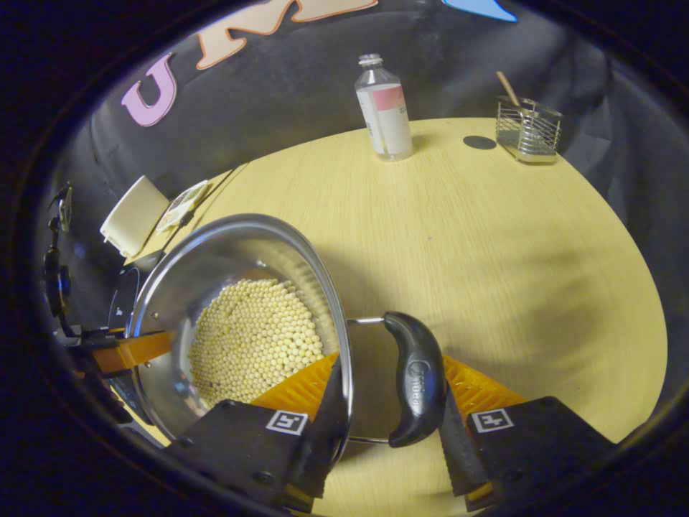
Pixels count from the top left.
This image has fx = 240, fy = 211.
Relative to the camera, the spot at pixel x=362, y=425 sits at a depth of 13.0cm.
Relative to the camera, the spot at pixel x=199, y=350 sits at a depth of 21.4cm.
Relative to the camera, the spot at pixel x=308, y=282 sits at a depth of 18.5cm.
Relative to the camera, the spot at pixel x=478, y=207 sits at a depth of 21.7cm.
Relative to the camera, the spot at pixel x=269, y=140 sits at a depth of 46.6cm.
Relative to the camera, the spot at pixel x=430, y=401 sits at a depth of 7.6cm.
